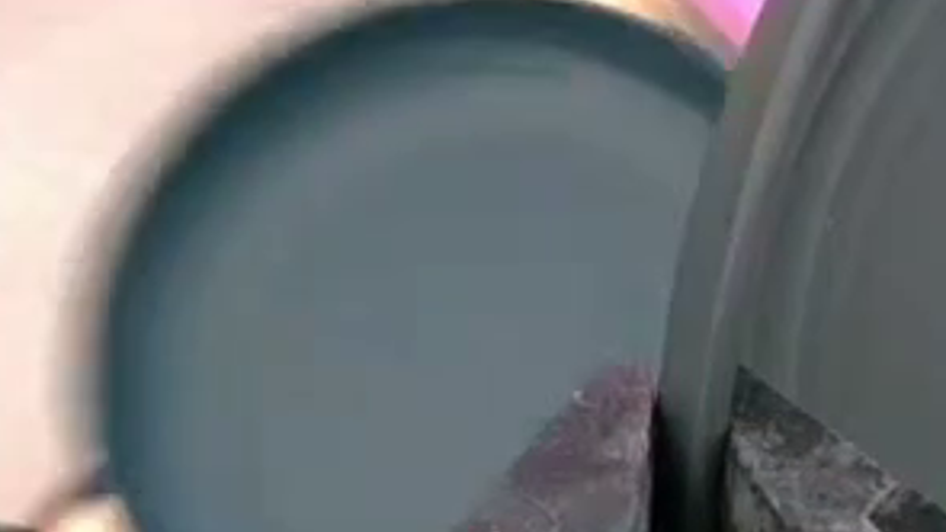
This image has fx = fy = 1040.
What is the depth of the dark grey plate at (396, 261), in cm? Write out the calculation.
Physical size ≈ 19.0 cm
Opposite edges: (122, 496), (668, 35)
Apparent size = √((668 − 122)² + (496 − 35)²) = 715 px
Depth = focal length × physical size / apparent size = 1040 × 19.0 / 715 = 27.6 cm
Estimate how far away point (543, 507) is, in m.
0.071
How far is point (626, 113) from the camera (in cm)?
29.8
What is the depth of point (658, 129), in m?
0.296
